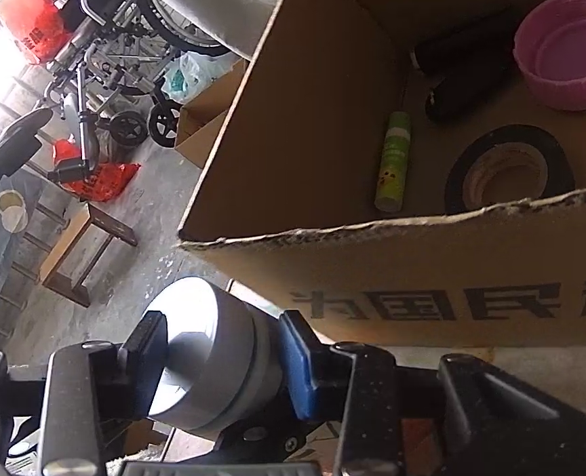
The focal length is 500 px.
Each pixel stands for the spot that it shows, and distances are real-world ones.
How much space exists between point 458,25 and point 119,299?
1426 mm

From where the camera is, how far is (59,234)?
7.176 ft

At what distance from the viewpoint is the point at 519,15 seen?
0.295 meters

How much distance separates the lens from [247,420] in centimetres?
13.3

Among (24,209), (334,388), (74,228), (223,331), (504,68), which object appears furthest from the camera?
(24,209)

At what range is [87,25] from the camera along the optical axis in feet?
5.114

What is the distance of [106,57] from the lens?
164.9cm

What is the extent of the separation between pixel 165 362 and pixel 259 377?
0.025m

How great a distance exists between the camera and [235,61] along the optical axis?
157.4 centimetres

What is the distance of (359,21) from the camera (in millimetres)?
321

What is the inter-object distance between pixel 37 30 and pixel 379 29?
1844mm

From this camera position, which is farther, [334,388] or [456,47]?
[456,47]

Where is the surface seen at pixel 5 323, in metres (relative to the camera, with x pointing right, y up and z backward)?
(-1.293, -0.411, -2.031)

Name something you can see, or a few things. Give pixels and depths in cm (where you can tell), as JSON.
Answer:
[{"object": "small green tube", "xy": [393, 160], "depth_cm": 30.8}, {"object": "lid", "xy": [207, 357], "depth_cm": 12.4}, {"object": "pink cap", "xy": [576, 51], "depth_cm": 26.1}, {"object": "box", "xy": [349, 265]}, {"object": "black tape roll", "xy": [509, 173], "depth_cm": 26.3}]

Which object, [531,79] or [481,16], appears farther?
[481,16]

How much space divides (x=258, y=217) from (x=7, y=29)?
7.252ft

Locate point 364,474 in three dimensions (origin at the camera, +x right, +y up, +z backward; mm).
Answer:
(10, -31, -62)

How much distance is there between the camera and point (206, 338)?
12.8cm
